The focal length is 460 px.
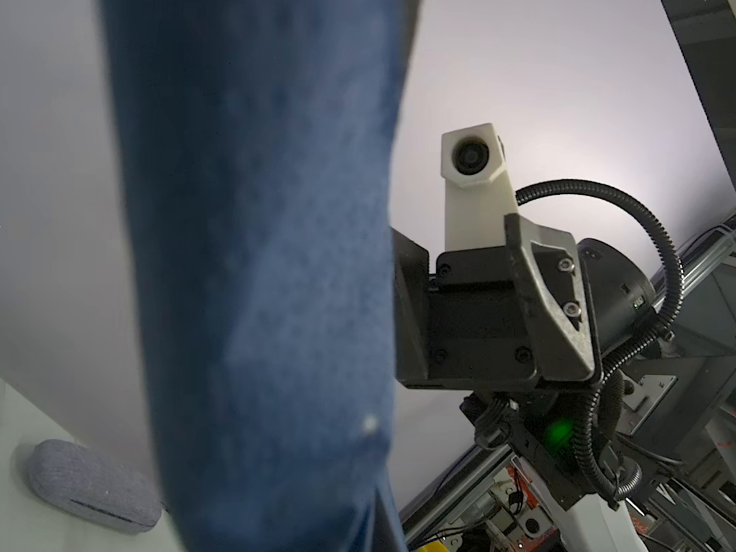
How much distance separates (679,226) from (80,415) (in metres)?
0.936

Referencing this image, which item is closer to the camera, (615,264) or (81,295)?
(615,264)

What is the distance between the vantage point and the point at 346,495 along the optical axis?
0.070 meters

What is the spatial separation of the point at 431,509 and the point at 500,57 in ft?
2.203

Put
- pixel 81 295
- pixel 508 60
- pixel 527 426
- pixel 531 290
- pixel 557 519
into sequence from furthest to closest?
pixel 508 60 > pixel 81 295 > pixel 557 519 > pixel 527 426 > pixel 531 290

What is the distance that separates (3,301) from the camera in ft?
1.711

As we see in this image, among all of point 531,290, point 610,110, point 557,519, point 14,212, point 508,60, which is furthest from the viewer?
point 610,110

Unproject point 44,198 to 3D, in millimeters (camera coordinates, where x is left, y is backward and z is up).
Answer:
(382, -507, 85)

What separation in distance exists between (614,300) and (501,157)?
0.392 feet

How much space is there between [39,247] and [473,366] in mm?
530

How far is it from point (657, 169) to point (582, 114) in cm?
16.8

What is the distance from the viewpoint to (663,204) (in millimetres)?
774

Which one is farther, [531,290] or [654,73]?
[654,73]

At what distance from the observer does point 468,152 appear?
27.9 cm

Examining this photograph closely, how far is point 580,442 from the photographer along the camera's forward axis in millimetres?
319

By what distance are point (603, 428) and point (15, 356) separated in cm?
62.3

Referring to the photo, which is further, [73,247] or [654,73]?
[654,73]

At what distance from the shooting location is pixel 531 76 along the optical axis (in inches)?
25.08

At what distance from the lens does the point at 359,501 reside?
7.2 cm

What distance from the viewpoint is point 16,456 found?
0.444 m

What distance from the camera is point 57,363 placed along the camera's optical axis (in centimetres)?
56.3

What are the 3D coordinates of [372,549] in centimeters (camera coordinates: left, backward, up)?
(0.0, -7.0, -3.6)

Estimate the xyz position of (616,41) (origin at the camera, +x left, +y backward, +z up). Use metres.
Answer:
(-0.346, -0.658, 0.310)
